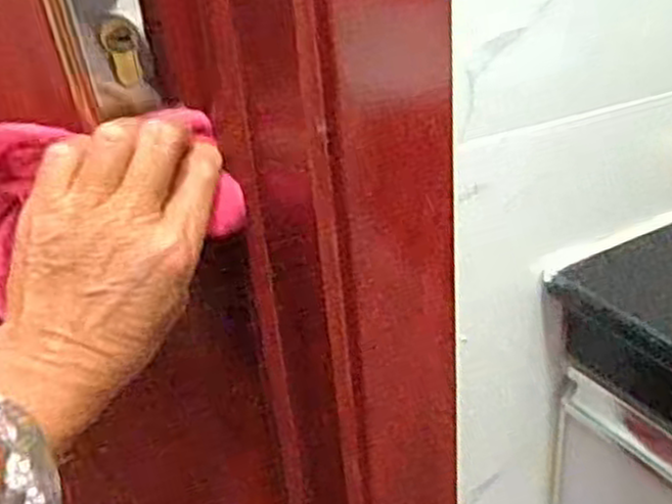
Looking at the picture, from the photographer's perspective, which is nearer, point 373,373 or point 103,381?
point 103,381

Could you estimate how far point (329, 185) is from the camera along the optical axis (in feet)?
1.18

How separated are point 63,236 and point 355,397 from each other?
0.16 metres

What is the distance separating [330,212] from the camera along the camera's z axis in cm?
36.6

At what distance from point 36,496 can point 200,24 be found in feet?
0.72

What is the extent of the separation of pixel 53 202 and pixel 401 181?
150mm

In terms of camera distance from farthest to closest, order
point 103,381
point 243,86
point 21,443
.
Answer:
point 243,86 → point 103,381 → point 21,443

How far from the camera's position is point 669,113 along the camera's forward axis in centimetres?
62.9

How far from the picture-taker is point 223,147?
42.0 centimetres

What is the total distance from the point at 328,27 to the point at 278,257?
150mm

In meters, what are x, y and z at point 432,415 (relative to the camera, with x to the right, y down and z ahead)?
(0.057, 0.095, 0.440)

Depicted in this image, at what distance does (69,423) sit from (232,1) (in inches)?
7.93

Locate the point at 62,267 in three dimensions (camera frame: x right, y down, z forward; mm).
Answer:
(-113, 7, 358)

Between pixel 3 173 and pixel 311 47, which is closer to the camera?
pixel 311 47

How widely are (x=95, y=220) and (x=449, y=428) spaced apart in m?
0.23

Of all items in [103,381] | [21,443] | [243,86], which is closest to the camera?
[21,443]

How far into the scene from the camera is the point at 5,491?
1.024ft

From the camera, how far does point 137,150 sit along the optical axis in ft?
1.19

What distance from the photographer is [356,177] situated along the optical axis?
352 mm

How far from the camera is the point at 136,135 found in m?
0.36

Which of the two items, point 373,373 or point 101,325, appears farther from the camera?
point 373,373

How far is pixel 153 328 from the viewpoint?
36.5cm

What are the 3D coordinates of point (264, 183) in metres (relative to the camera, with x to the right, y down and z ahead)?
(-0.035, -0.035, 0.419)
